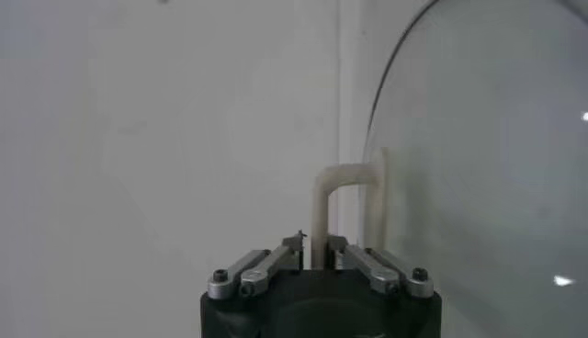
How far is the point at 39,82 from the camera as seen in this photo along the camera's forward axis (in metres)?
0.445

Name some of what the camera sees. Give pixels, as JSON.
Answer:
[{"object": "glass", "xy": [478, 156]}]

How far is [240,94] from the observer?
1.596 feet

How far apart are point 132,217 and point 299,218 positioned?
0.850 ft

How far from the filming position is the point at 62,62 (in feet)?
1.476

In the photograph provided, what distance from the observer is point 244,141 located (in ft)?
1.600

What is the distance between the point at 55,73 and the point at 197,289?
39.4cm

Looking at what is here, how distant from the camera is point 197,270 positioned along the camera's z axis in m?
0.476

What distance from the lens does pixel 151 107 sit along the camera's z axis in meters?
0.467

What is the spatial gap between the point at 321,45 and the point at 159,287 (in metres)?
0.464

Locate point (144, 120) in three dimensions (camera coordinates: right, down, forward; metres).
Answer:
(-0.234, -0.077, 0.466)

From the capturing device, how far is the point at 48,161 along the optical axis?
0.446 meters

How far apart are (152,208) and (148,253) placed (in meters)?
0.071

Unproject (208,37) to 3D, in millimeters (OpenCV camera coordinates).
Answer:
(-140, -212, 480)

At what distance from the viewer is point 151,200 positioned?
1.531ft
